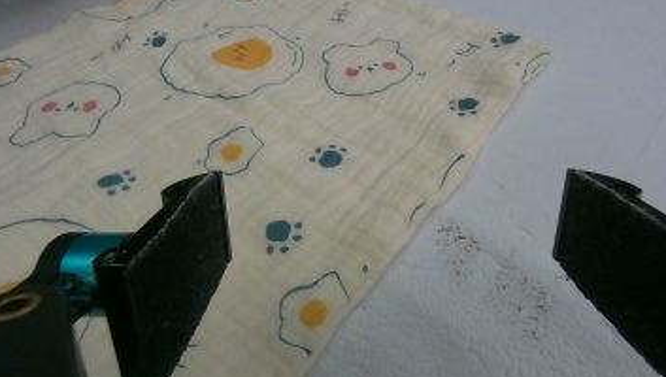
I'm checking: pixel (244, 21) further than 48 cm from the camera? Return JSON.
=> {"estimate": false}
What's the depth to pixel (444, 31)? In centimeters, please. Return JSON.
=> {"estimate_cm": 25.4}
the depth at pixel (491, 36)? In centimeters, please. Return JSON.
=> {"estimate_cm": 24.6}
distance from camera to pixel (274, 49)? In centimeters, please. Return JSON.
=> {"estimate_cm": 25.3}
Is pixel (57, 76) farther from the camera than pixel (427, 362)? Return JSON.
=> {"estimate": true}
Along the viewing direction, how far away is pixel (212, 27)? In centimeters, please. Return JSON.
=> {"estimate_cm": 27.5}
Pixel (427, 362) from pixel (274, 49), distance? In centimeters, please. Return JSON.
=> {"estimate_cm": 19.8}
